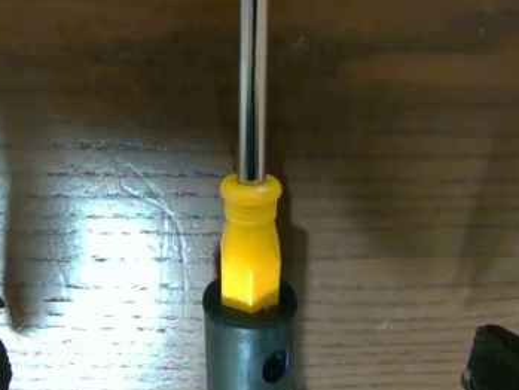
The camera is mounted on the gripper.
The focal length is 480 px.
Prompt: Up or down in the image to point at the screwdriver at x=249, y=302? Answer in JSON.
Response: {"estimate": "up"}

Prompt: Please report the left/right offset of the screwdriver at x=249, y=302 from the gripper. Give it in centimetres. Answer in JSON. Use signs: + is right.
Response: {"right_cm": 0.3}

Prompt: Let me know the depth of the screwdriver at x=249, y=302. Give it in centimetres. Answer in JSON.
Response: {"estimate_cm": 8.7}

